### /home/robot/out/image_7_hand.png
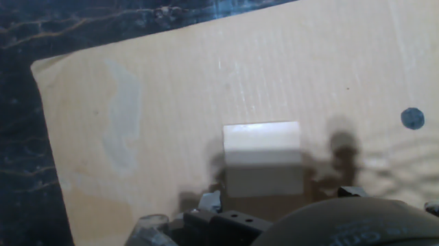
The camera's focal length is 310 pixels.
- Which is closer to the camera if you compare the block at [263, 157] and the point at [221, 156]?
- The block at [263, 157] is closest.
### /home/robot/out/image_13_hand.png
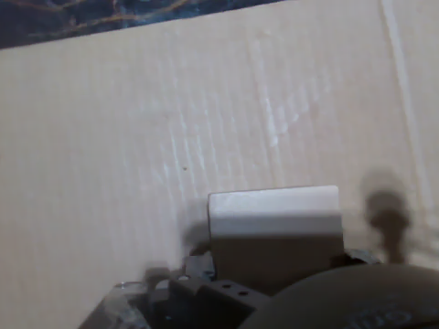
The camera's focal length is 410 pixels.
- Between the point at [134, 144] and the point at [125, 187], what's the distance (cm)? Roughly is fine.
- They're about 3 centimeters apart.
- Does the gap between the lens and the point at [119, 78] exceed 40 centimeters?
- No.
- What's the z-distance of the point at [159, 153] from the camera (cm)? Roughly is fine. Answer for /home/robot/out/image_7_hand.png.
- Depth: 31 centimeters.
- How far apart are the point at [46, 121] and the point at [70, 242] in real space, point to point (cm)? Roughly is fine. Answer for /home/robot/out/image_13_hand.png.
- I get 8 centimeters.
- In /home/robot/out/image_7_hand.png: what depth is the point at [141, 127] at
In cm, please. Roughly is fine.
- The point at [141, 127] sits about 31 centimeters away.
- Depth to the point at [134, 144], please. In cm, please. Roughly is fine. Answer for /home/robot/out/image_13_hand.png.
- Depth: 25 centimeters.
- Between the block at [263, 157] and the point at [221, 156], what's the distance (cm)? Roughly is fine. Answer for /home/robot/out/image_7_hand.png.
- Roughly 7 centimeters.
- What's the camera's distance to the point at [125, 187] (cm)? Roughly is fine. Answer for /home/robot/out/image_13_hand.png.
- That's 25 centimeters.
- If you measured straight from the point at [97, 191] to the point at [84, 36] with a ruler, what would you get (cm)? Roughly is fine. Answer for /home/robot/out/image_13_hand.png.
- Around 10 centimeters, point to point.
